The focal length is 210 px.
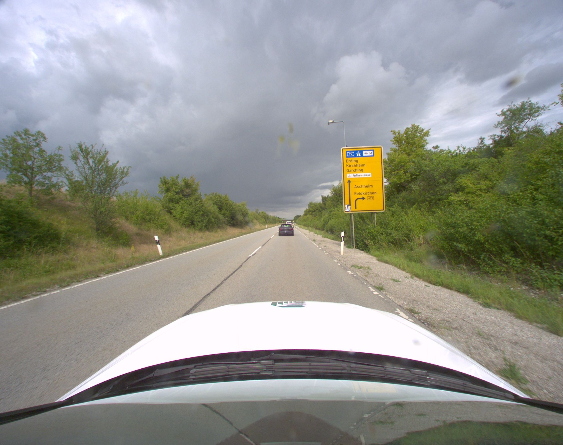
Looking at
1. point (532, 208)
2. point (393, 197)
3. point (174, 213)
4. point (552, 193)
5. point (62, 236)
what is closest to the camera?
point (552, 193)

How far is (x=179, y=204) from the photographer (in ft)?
78.2

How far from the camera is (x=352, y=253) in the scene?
10201 millimetres

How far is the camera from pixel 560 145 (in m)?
5.57

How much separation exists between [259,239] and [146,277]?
13.3m

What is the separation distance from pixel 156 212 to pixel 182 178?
10.2m

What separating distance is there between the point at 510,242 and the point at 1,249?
1565 centimetres

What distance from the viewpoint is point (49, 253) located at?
28.3 feet

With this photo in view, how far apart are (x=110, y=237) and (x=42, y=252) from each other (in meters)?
3.58

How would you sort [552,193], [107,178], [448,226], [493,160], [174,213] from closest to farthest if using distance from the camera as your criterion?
[552,193] < [448,226] < [493,160] < [107,178] < [174,213]

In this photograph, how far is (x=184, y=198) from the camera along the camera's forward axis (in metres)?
24.2

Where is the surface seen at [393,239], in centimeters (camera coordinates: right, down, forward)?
(586, 96, 1143)

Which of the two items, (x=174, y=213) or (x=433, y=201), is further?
(x=174, y=213)

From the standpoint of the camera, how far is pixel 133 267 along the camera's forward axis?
24.7ft

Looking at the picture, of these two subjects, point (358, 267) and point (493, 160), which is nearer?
point (358, 267)

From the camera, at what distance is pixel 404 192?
1349 cm

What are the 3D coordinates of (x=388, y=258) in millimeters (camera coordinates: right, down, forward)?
(4373, 1566, 8969)

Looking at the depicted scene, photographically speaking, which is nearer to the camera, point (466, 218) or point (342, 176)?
point (466, 218)

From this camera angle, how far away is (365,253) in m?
11.7

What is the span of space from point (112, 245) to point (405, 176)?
19430 millimetres

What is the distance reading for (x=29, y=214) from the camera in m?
8.62

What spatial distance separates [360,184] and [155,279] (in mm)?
10959

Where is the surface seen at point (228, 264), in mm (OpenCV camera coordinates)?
(-2055, 1558, 7616)
